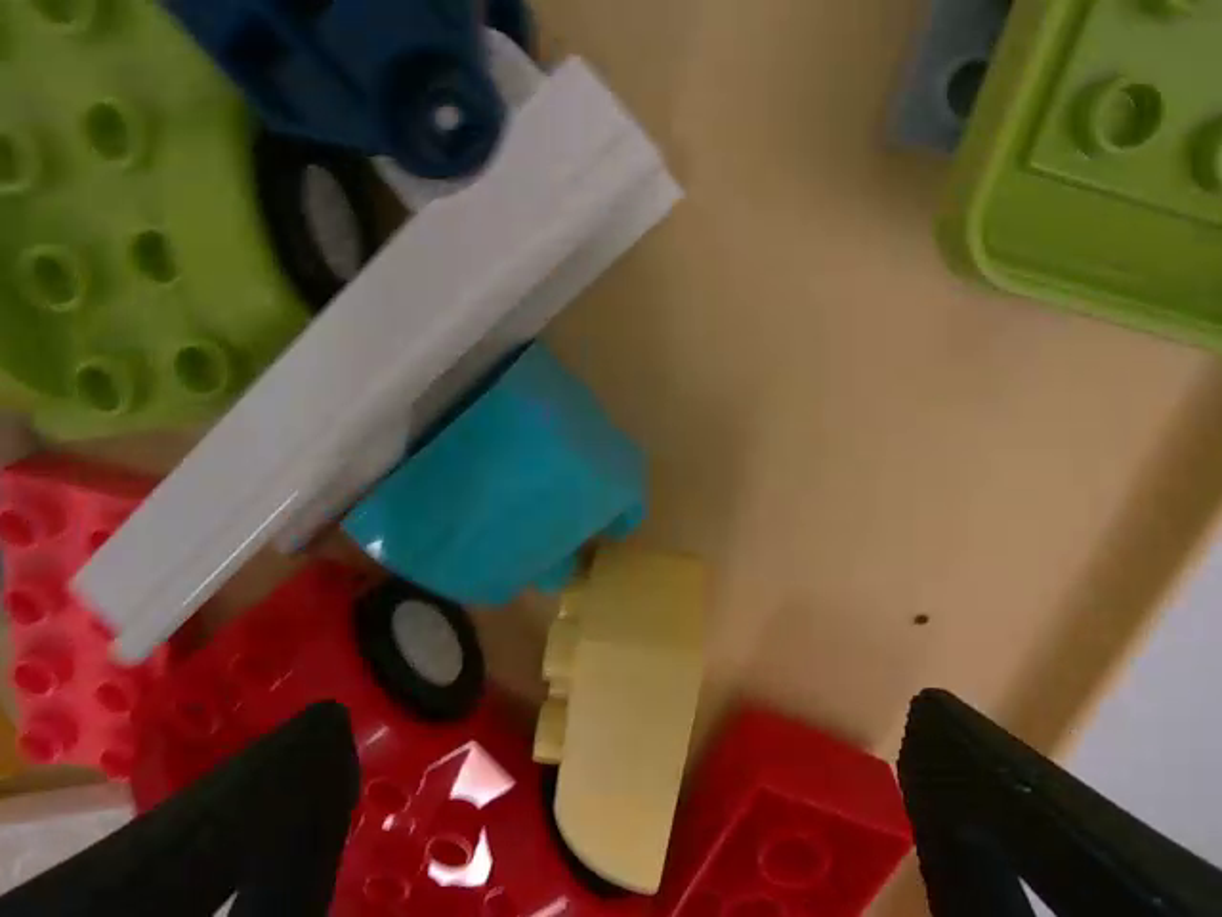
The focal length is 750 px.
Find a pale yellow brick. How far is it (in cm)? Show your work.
Location: (640, 709)
Endpoints: (586, 870), (644, 549)
Size in pixels = sqrt((644 - 586)**2 + (870 - 549)**2) = 326 px
Physical size ~ 5.2 cm
Distance from the camera = focal length * physical size / size in pixels = 750 * 5.2 / 326 = 12.0 cm
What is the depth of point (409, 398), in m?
0.10
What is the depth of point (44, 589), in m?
0.14
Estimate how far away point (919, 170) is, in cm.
11.7
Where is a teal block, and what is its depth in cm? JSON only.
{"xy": [501, 480], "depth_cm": 10.6}
